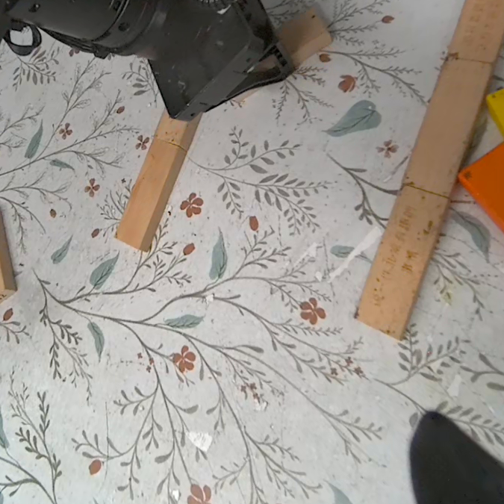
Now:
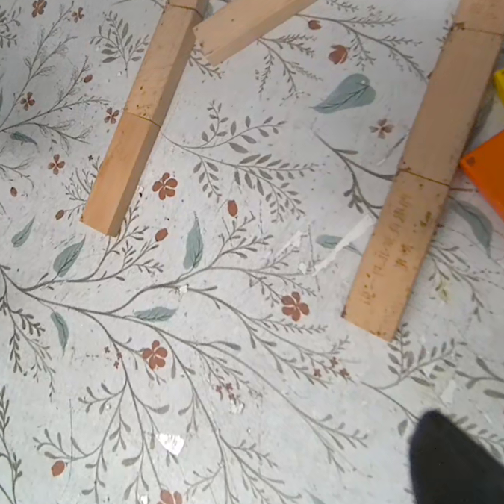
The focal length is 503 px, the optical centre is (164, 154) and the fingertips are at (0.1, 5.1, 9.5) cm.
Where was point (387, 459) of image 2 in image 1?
[400, 450]
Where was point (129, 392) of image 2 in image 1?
[161, 394]
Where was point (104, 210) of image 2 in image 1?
[136, 227]
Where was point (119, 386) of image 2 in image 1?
[151, 389]
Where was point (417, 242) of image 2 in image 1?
[421, 248]
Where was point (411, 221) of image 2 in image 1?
[414, 230]
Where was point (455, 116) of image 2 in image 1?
[453, 135]
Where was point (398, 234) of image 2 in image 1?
[403, 241]
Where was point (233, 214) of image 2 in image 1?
[254, 229]
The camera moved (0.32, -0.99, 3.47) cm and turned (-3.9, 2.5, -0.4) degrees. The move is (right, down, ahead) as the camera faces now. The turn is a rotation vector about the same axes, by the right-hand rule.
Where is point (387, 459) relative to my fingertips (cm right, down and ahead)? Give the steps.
Match in image 1: (400, 450)
Lens distortion: small
Corrected for the turn = (400, 450) rotated by (3.9, -2.5, 0.4) degrees = (364, 402)
Shift in y = 402 - 459 = -57 px
Pixels from centre = 402 - 154 = 248 px
Depth = (focal length × move down - pixels from centre × move ahead) / shift = (503 × (-0.99) - 248 × 3.47) / (-57) = (-497.97 - 860.56) / (-57) = -1358.53 / (-57) = 23.8 cm
Right of the camera ≈ 10.7 cm
Down from the camera ≈ 13.5 cm
From the fingertips = (right, down, depth) - fingertips = (10.7, 13.5, 23.8) - (0.1, 5.1, 9.5) = (10.6, 8.4, 14.3) cm
Between the fingers? no
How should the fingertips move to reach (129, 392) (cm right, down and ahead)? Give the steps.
Match in image 1: (161, 394)
Lens distortion: small
Corrected for the turn = (161, 394) rotated by (3.9, -2.5, 0.4) degrees = (138, 353)
Shift in y = 353 - 392 = -39 px
Pixels from centre = 353 - 154 = 199 px
Depth = (focal length × move down - pixels from centre × move ahead) / shift = (503 × (-0.99) - 199 × 3.47) / (-39) = (-497.97 - 690.53) / (-39) = -1188.5 / (-39) = 30.5 cm
Right of the camera ≈ -2.1 cm
Down from the camera ≈ 13.5 cm
From the fingertips = (right, down, depth) - fingertips = (-2.1, 13.5, 30.5) - (0.1, 5.1, 9.5) = (-2.2, 8.4, 21.0) cm
Between the fingers? no
